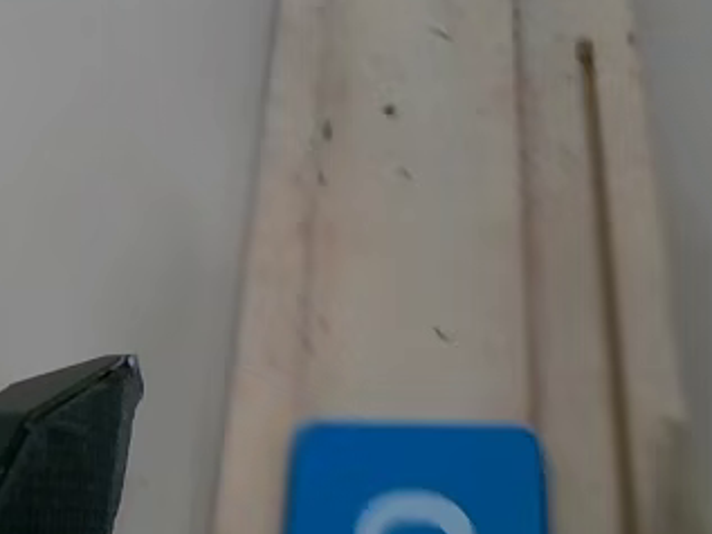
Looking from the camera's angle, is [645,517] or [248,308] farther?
[248,308]

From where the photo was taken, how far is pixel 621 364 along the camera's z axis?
0.387 feet

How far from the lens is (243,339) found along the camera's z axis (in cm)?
12.9

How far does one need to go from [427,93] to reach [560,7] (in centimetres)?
2.8

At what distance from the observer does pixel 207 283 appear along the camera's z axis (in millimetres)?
136

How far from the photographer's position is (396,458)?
10.9 centimetres

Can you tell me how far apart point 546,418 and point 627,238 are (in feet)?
0.10

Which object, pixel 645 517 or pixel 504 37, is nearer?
pixel 645 517

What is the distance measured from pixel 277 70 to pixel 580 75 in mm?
51

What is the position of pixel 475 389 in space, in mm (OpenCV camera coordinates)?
(17, 17, 121)

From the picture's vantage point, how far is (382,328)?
0.13 meters

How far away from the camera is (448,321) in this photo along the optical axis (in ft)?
0.42

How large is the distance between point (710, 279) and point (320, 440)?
0.06 meters

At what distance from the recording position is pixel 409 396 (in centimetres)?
12.2

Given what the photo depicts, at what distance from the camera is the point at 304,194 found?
0.467ft

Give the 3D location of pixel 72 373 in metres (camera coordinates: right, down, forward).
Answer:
(-0.030, 0.011, 0.092)

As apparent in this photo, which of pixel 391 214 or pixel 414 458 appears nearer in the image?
pixel 414 458

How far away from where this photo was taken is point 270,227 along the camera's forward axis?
139 millimetres

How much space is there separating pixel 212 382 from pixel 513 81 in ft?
0.23

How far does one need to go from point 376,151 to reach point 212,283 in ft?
0.11

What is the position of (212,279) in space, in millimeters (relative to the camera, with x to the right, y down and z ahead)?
(-22, 2, 137)
